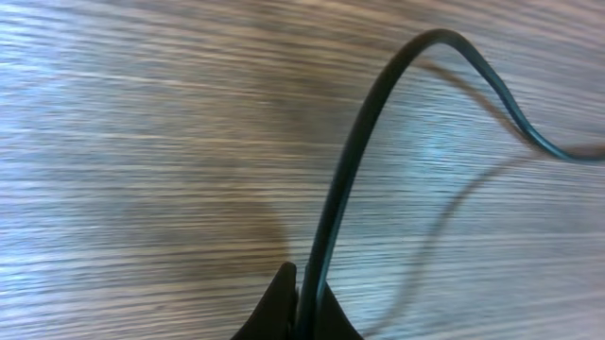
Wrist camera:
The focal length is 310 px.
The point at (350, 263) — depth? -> 0.112 meters
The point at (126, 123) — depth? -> 0.081 meters
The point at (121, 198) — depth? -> 0.085 meters
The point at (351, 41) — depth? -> 0.094 meters
